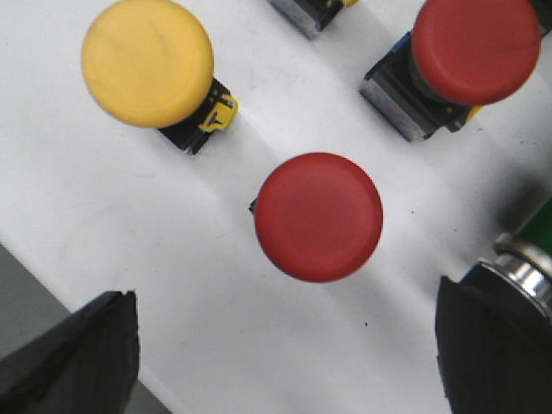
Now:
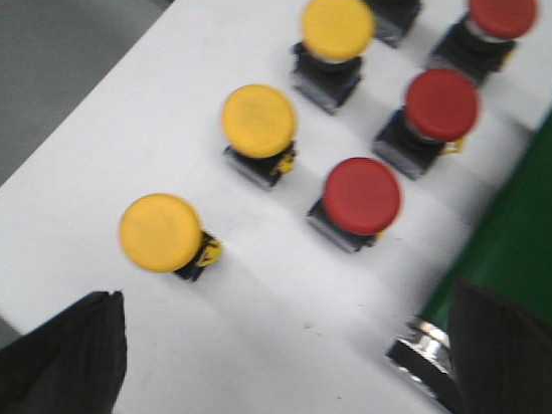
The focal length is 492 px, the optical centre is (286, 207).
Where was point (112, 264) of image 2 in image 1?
[79, 117]
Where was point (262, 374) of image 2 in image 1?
[275, 286]
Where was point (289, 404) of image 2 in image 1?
[305, 327]
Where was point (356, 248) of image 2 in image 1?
[428, 133]
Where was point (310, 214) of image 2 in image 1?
[368, 77]
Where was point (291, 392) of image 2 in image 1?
[309, 313]
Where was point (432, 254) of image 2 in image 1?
[523, 156]
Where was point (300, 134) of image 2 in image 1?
out of view
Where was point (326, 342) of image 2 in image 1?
hidden
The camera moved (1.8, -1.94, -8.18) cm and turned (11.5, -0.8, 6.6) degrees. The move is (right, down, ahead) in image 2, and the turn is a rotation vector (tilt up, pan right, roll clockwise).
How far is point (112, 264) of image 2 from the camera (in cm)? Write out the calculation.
In image 1: (79, 117)
Lens distortion: small
Without the rotation = (79, 117) rotated by (-11.5, 0.8, -6.6) degrees = (86, 240)
Disparity in x = 86 − 112 = -26 px
Pixels from centre = 86 − 286 = -200 px
Depth = (focal length × move right − pixels from centre × move ahead) ÷ disparity = (492 × 1.8 − (-200) × (-8.18)) ÷ (-26) = (885.6 − 1636) ÷ (-26) = -750.4 ÷ (-26) = 28.9 cm
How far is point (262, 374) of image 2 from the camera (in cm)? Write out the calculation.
In image 1: (275, 286)
Lens distortion: small
Without the rotation = (275, 286) rotated by (-11.5, 0.8, -6.6) degrees = (297, 392)
Disparity in x = 297 − 262 = 35 px
Pixels from centre = 297 − 286 = 11 px
Depth = (focal length × move right − pixels from centre × move ahead) ÷ disparity = (492 × 1.8 − 11 × (-8.18)) ÷ 35 = (885.6 − (-89.98)) ÷ 35 = 975.58 ÷ 35 = 27.9 cm
